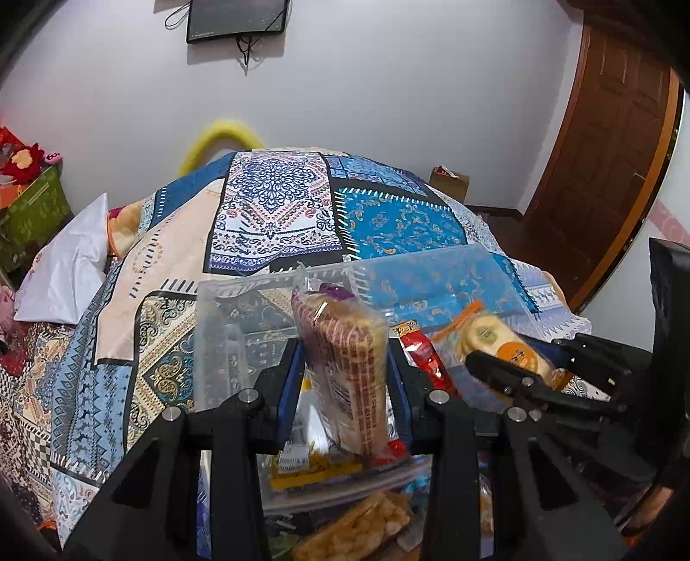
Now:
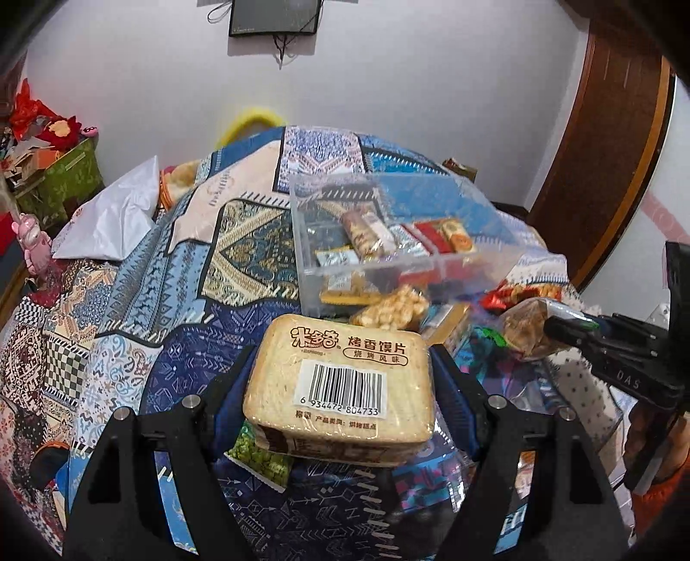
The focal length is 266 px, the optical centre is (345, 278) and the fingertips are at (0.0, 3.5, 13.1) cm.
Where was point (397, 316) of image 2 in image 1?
[360, 543]
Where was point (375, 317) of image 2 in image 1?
[328, 547]
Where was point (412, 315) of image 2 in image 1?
[382, 538]
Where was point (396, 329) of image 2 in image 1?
[354, 559]
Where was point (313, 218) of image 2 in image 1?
[256, 322]
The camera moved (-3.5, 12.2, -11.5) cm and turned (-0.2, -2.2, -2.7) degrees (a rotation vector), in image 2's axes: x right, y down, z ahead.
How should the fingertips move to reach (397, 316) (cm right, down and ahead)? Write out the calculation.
In image 1: (360, 543)
Lens distortion: too large to triangulate
Depth ≈ 20.9 cm
Right of the camera = (x - centre x) × depth / focal length = (397 - 345) × 20.9 / 266 = 4.1 cm
Down from the camera = (y - centre y) × depth / focal length = (316 - 278) × 20.9 / 266 = 3.0 cm
From the fingertips = (right, down, depth) - fingertips = (4.1, 3.0, 20.9) - (0.0, 3.5, 13.1) = (4.1, -0.5, 7.8) cm
Is that point where the fingertips would close? no
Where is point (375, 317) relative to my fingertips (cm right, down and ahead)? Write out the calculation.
In image 1: (328, 547)
Lens distortion: too large to triangulate
Depth ≈ 20.5 cm
Right of the camera = (x - centre x) × depth / focal length = (375 - 345) × 20.5 / 266 = 2.3 cm
Down from the camera = (y - centre y) × depth / focal length = (317 - 278) × 20.5 / 266 = 3.0 cm
From the fingertips = (right, down, depth) - fingertips = (2.3, 3.0, 20.5) - (0.0, 3.5, 13.1) = (2.3, -0.5, 7.4) cm
Is that point where the fingertips would close? no
